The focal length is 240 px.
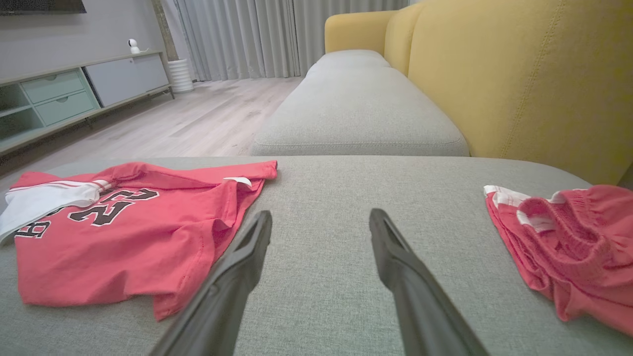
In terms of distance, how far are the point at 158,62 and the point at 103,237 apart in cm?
305.3

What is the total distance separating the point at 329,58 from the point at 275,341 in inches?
85.64

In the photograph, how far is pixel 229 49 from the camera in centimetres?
341.4

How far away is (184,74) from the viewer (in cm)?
295.2

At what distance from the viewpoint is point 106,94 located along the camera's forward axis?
1957mm

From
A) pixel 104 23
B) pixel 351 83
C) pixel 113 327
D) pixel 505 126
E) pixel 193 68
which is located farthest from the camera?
pixel 193 68

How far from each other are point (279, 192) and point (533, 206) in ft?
0.930

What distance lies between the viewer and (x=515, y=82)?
0.464 metres

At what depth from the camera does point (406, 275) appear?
7.4 centimetres

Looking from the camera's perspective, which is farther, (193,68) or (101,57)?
(193,68)

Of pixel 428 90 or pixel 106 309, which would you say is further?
pixel 428 90

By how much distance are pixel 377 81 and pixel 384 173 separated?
765mm

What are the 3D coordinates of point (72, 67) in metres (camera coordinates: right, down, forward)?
(-1.781, -0.950, 1.674)

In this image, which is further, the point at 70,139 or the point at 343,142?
the point at 70,139

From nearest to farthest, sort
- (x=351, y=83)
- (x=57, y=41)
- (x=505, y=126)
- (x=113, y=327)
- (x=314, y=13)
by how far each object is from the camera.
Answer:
(x=113, y=327), (x=505, y=126), (x=351, y=83), (x=57, y=41), (x=314, y=13)

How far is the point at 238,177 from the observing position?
0.316m

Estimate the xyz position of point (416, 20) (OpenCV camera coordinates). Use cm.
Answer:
(54.3, -97.1, 130.4)

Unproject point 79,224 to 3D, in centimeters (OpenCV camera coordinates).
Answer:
(-27.4, 3.1, 27.2)

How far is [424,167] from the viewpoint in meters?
0.378

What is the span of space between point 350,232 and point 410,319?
19.1 centimetres

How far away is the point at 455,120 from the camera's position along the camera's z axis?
0.701m

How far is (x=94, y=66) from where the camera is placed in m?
1.822

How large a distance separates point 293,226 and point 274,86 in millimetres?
3101
